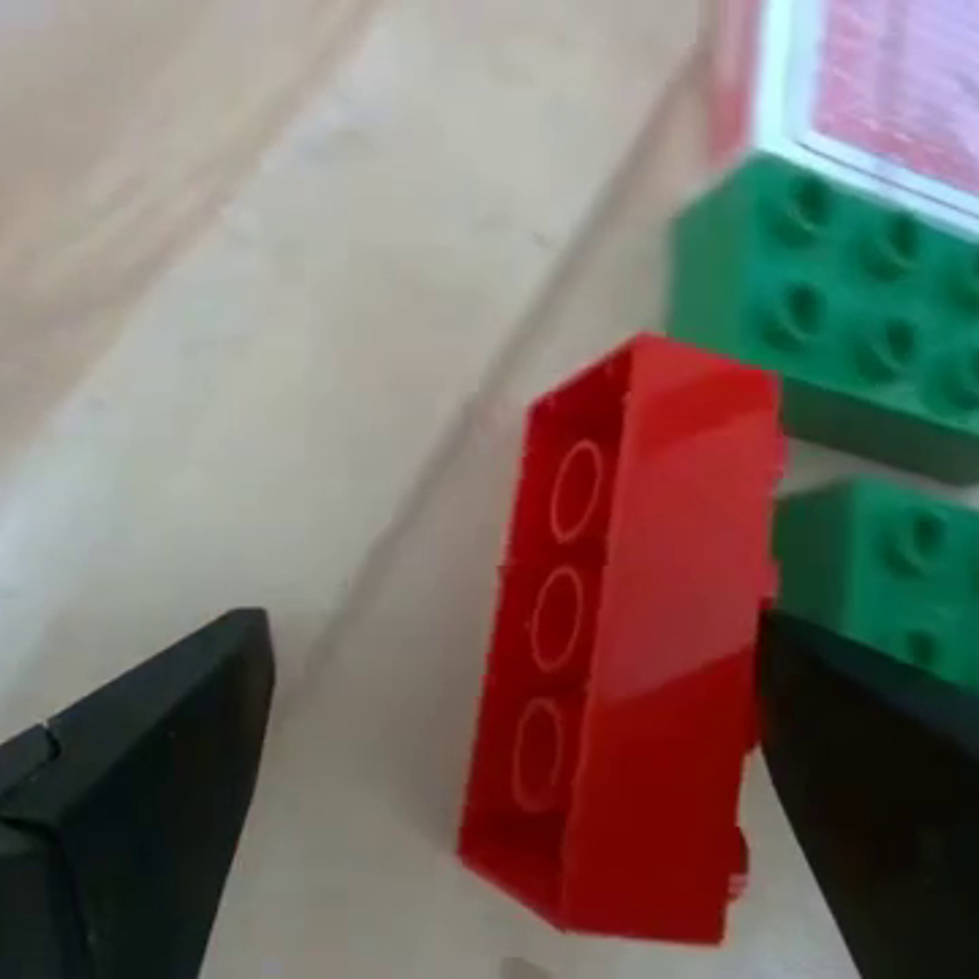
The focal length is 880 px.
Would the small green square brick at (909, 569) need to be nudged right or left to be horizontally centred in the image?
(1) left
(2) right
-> (1) left
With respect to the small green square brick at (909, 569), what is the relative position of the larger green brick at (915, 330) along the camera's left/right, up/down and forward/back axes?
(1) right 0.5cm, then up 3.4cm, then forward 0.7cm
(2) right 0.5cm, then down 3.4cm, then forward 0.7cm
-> (1) right 0.5cm, then up 3.4cm, then forward 0.7cm
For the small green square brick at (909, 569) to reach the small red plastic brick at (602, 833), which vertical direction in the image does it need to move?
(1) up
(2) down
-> (2) down
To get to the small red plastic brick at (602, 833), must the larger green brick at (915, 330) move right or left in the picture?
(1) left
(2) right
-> (1) left
